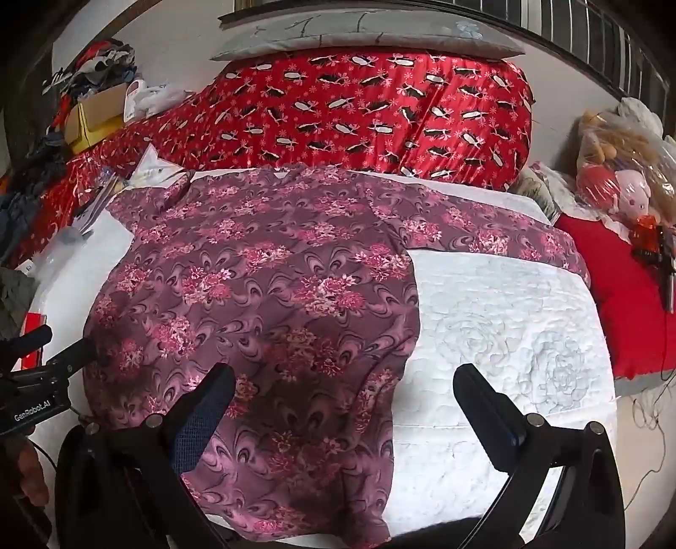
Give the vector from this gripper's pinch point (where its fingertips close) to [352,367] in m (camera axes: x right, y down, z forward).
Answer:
(0.008, 0.032, 0.082)

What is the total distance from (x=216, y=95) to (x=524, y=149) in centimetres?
75.1

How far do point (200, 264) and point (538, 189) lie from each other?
0.844 m

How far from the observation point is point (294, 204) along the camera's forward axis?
1.232ft

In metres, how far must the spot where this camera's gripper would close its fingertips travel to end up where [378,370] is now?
0.086

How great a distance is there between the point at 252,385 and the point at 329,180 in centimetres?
35.3

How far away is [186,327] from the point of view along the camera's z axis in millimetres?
238

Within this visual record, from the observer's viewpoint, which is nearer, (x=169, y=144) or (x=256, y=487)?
(x=256, y=487)

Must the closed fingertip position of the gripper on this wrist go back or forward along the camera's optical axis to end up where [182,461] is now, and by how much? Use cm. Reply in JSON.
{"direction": "back", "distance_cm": 7.5}

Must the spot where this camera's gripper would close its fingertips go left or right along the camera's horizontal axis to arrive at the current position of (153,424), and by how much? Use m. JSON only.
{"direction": "left", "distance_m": 0.060}

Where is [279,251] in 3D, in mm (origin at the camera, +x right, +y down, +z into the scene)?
(-75, -43, 308)

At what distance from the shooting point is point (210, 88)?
44.7 centimetres

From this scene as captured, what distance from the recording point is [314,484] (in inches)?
5.94

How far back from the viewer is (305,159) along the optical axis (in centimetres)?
57.5

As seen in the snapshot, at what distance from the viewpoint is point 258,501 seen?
5.53 inches

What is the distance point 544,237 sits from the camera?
324 millimetres

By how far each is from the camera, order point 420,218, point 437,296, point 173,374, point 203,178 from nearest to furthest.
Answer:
point 173,374 → point 437,296 → point 420,218 → point 203,178

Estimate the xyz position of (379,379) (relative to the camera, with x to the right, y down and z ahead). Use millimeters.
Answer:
(30, 75, 198)

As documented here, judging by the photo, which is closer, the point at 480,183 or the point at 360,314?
the point at 360,314

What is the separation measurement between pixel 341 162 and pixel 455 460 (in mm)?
604

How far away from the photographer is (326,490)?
0.148 meters

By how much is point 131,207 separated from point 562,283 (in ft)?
2.707

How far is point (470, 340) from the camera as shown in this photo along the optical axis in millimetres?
236

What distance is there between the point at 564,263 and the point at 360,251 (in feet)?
1.091

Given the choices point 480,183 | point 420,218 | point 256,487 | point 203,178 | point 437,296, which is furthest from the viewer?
point 480,183

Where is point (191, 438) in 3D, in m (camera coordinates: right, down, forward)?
(-0.048, 0.048, 0.062)

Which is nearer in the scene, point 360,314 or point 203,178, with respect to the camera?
point 360,314
